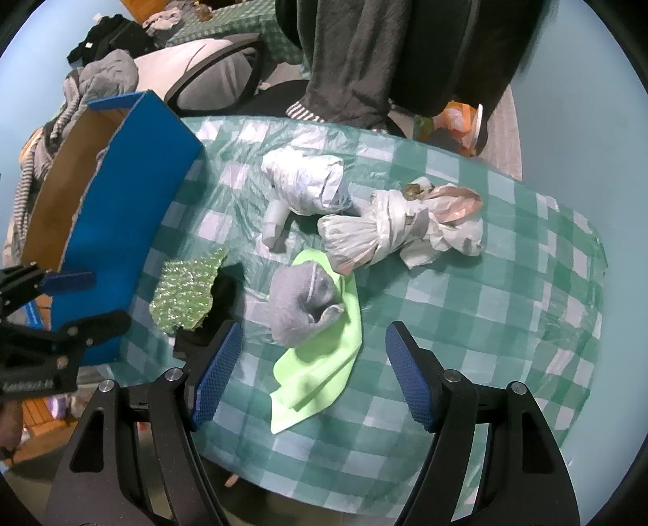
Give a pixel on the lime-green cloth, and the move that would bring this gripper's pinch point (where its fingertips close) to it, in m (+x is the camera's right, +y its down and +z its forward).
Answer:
(320, 364), offset (0.005, 0.046, 0.061)

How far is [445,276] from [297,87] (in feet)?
1.978

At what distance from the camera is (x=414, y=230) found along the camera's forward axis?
17.3 centimetres

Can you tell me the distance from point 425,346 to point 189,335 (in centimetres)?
19.8

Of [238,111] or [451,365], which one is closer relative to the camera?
[451,365]

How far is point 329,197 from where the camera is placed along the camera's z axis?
0.173 metres

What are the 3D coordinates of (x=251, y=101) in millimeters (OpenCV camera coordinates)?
(-165, -426, 549)

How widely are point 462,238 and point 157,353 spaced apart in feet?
1.045

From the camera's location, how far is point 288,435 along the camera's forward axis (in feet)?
0.621

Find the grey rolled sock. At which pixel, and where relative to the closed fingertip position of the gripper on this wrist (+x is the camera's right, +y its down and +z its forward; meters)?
(302,301), offset (-0.008, -0.011, 0.029)

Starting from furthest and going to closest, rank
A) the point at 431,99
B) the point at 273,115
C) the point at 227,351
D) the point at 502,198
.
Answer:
1. the point at 273,115
2. the point at 431,99
3. the point at 502,198
4. the point at 227,351

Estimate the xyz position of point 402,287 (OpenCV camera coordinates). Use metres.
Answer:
(0.074, 0.021, 0.199)

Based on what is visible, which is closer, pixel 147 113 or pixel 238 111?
pixel 147 113

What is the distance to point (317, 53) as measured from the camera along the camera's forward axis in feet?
1.330

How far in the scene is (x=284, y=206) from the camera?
215 millimetres

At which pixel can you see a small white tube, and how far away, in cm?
[273,226], 20.9 cm

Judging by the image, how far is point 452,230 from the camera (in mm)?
172

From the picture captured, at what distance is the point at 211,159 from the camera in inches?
10.08

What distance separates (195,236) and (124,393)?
0.651 ft

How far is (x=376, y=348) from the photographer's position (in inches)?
7.62

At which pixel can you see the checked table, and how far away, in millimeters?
(506,344), 171 millimeters
